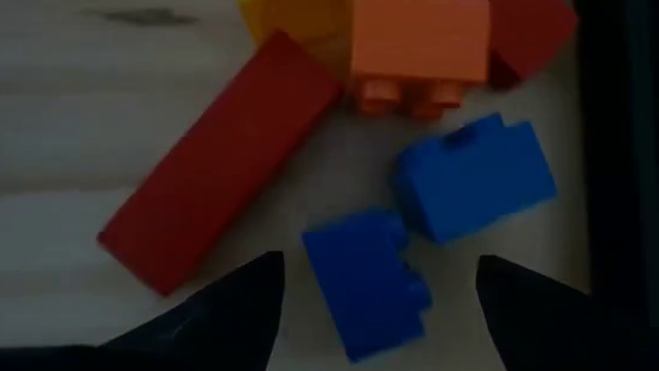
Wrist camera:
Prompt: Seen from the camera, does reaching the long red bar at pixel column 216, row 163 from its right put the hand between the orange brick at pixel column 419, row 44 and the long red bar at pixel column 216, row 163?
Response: yes

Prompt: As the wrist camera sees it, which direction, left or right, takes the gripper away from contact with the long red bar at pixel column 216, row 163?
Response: right

